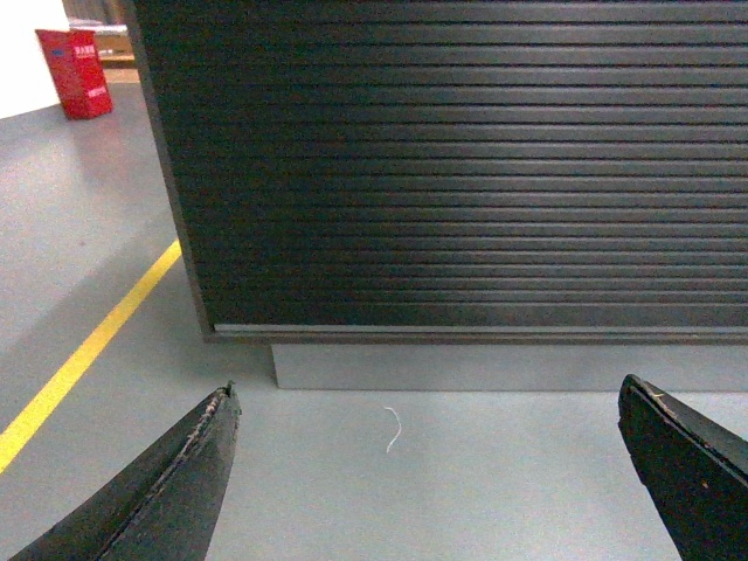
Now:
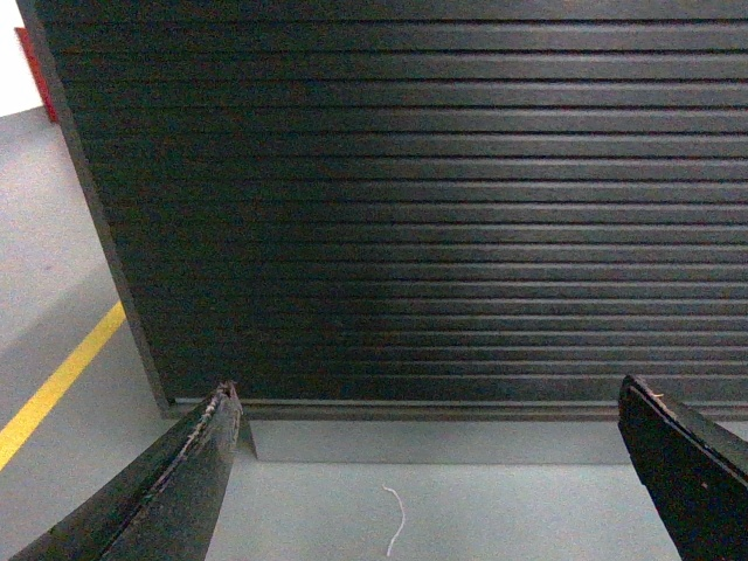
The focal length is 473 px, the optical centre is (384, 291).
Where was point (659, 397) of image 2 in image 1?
on the gripper
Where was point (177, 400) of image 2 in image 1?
[214, 330]
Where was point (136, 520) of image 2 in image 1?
on the gripper
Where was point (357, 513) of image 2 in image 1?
[365, 427]
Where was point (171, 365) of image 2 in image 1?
[209, 300]
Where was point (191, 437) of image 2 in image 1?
on the gripper
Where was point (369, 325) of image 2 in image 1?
[372, 260]
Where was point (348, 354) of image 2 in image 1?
[356, 287]
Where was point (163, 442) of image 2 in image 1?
on the gripper
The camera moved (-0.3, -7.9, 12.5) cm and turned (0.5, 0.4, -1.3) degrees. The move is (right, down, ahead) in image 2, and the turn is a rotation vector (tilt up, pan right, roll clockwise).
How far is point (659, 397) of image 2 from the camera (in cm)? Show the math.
Match in image 1: it moves with the camera, so can't triangulate
Estimated depth ≈ 8.7 cm
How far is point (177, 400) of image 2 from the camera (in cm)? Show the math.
Match in image 1: (214, 330)
Lens distortion: small
Corrected for the turn = (214, 330) rotated by (-0.5, -0.4, 1.3) degrees = (209, 330)
Shift in y = 330 - 400 = -70 px
Pixels from centre = 330 - 291 = 39 px
Depth = (focal length · move down - pixels from centre · move ahead) / shift = (473 · (-7.9) - 39 · 12.5) / (-70) = (-3736.7 - 487.5) / (-70) = -4224.2 / (-70) = 60.3 cm
